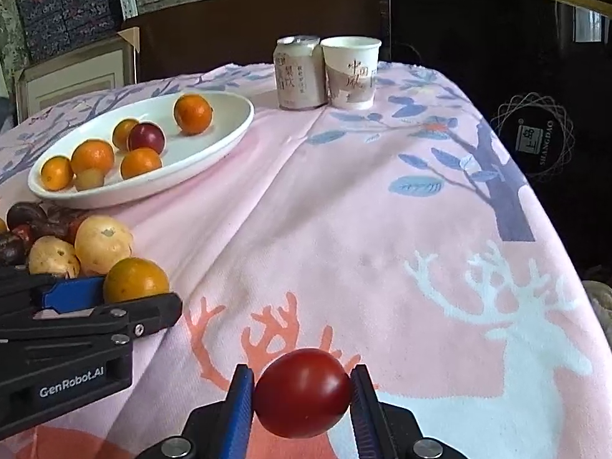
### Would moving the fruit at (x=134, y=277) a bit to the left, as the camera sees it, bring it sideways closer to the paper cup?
no

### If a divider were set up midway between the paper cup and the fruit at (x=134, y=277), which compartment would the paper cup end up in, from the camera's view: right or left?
right

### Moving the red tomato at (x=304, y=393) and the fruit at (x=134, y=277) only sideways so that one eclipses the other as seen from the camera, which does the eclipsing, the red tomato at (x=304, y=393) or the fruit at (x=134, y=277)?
the red tomato

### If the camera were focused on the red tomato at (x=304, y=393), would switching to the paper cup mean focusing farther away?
yes

